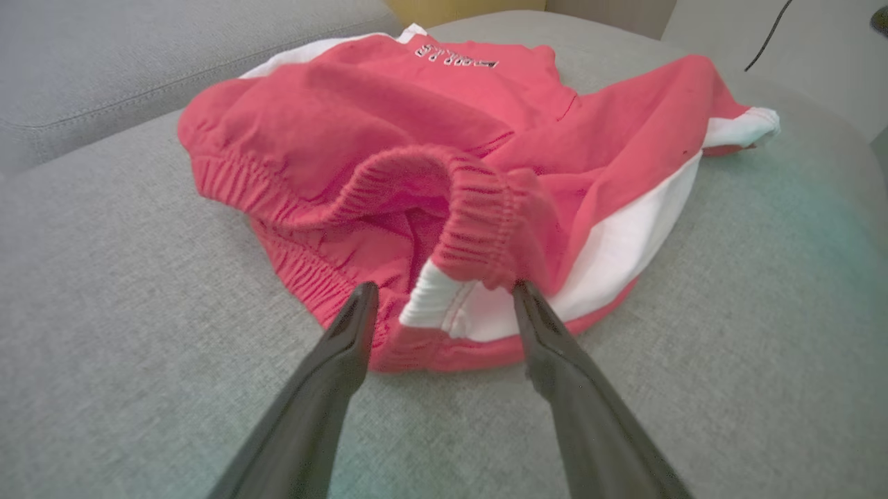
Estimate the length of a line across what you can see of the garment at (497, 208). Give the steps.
Real span ≈ 18.4 cm
Opposite edges: (194, 175), (671, 227)
Apparent span = √((671 − 194)² + (227 − 175)²) = 480 px
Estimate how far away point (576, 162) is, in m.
0.16
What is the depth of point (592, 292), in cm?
11.8
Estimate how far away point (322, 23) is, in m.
0.47
